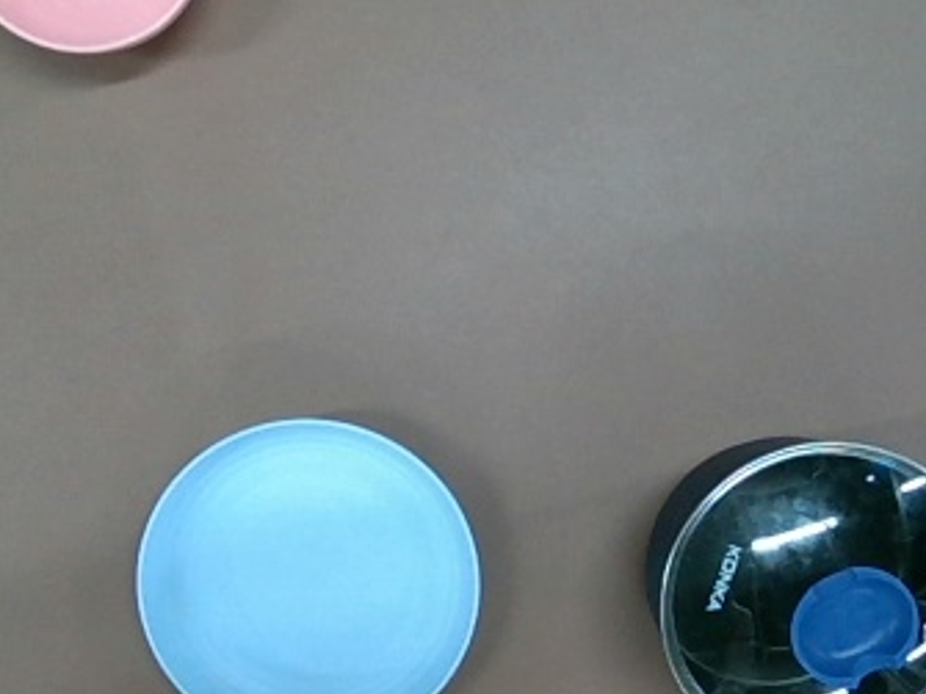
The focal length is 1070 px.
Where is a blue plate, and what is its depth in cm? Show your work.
Location: (310, 562)
Opposite edges: (139, 584), (479, 584)
Size in pixels = 479 - 139 = 340 px
Real size ≈ 20.0 cm
Depth = focal length · real size / size in pixels = 1070 · 20.0 / 340 = 62.9 cm
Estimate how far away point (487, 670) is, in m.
0.659
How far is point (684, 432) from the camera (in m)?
0.631
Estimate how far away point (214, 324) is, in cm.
62.9
